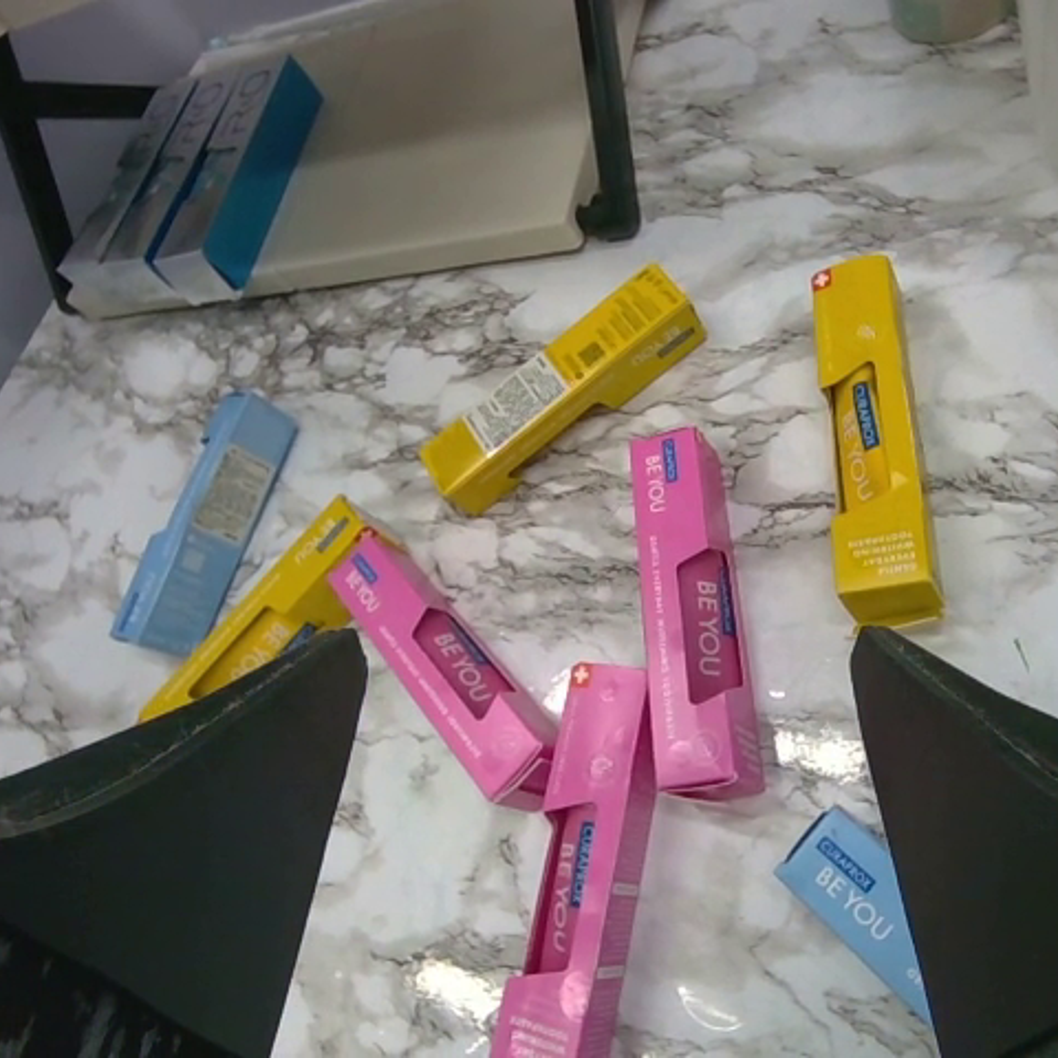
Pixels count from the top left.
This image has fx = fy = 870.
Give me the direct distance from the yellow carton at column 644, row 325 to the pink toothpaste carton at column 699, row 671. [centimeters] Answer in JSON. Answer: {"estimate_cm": 17.7}
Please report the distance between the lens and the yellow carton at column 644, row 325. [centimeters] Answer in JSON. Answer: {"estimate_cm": 42.9}
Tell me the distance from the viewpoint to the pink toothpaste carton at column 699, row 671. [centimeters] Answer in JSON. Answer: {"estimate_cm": 35.3}
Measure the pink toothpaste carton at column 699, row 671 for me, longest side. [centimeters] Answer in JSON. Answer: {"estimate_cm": 16.1}
